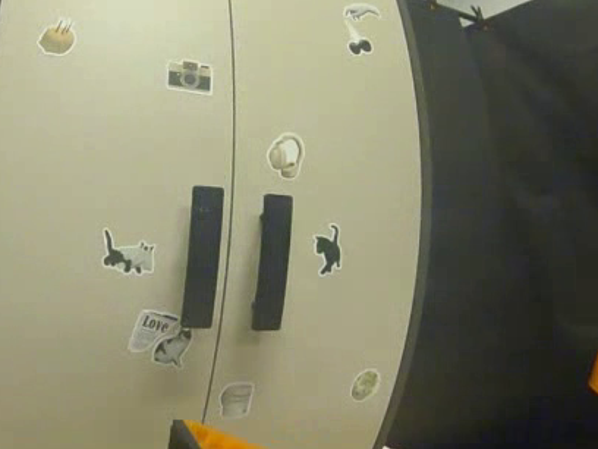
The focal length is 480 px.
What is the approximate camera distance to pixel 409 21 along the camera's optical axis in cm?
61.2

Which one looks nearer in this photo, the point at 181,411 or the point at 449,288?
the point at 181,411

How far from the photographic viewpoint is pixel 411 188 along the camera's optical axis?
23.18 inches

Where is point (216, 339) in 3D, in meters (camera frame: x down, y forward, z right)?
(0.134, 0.470, -0.078)

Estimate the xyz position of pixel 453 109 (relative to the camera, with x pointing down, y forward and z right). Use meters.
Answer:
(-0.346, 1.304, 0.489)

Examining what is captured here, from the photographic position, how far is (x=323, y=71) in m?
0.534

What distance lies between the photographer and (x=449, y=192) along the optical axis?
4.105 ft

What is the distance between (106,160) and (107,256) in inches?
4.09

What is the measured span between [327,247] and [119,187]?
0.239 meters

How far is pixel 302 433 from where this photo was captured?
0.530 meters

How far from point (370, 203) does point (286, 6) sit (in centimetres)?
27.4

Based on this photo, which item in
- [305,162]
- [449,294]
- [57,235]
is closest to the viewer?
[57,235]

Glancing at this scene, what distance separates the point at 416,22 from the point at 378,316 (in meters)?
1.111

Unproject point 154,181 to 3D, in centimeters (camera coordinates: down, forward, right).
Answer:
(-4.7, 43.3, -13.8)

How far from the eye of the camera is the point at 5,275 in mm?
363

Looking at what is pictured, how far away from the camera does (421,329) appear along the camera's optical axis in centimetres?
116.9

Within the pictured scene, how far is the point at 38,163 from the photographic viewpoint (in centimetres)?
37.8

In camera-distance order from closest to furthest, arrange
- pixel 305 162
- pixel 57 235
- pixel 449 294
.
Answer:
pixel 57 235 → pixel 305 162 → pixel 449 294

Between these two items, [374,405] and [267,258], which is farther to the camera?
[374,405]

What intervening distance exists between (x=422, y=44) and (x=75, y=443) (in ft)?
4.500

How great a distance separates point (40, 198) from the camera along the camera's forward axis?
379 millimetres

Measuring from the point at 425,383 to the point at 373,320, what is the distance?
29.32 inches

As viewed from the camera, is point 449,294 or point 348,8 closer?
point 348,8
